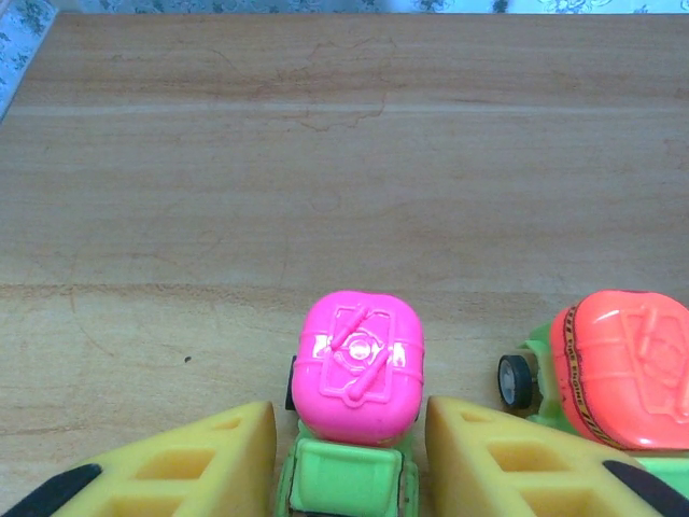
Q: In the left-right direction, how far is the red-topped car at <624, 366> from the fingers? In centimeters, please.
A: 4.9 centimeters right
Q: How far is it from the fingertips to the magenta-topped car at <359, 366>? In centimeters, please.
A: about 2.7 centimeters
